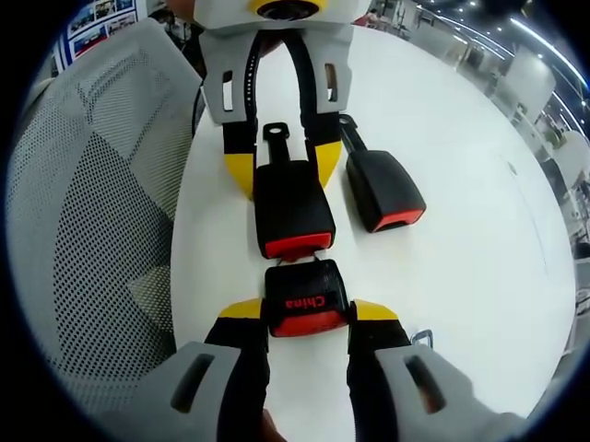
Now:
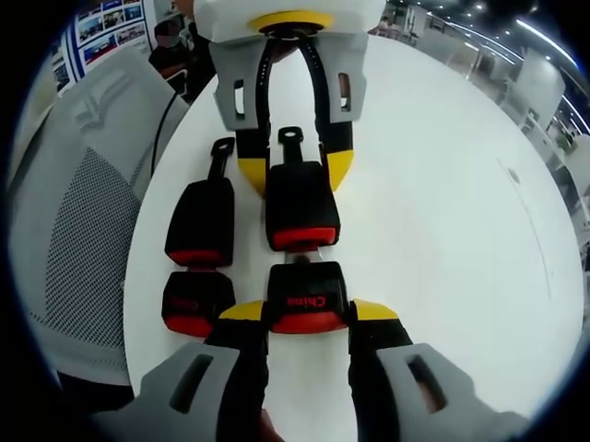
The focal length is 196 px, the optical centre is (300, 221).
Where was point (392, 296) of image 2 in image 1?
[447, 266]
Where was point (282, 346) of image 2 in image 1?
hidden
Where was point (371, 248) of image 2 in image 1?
[427, 228]
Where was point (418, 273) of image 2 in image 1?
[459, 247]
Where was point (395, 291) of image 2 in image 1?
[448, 262]
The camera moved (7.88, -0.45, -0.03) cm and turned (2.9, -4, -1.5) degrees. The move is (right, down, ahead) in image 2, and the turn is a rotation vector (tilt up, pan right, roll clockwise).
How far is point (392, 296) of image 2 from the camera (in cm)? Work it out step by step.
Match in image 1: (447, 266)
Lens distortion: too large to triangulate
Estimated depth ≈ 13.6 cm
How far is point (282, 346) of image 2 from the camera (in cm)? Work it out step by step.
Match in image 1: hidden, so can't triangulate
Estimated depth ≈ 11.8 cm
